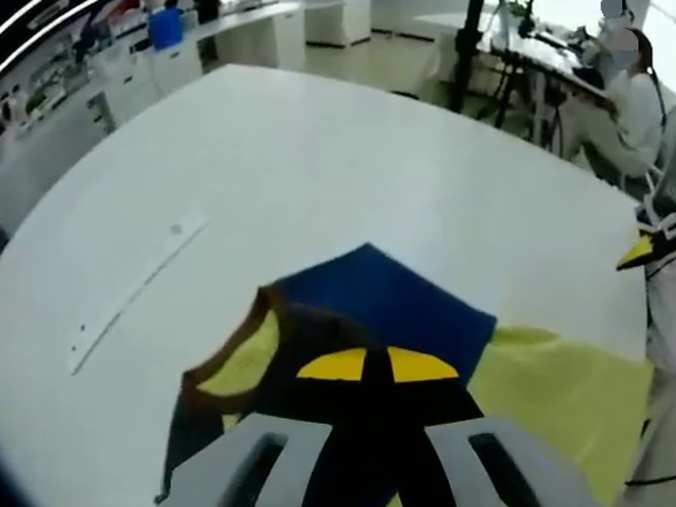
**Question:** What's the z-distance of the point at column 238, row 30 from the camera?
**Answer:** Around 216.2 cm.

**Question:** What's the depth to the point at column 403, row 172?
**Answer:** It's roughly 37.0 cm from the lens.

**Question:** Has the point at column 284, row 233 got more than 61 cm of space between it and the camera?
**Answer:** nope

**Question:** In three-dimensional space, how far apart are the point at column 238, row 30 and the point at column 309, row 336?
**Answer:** Roughly 320.6 cm in a straight line.

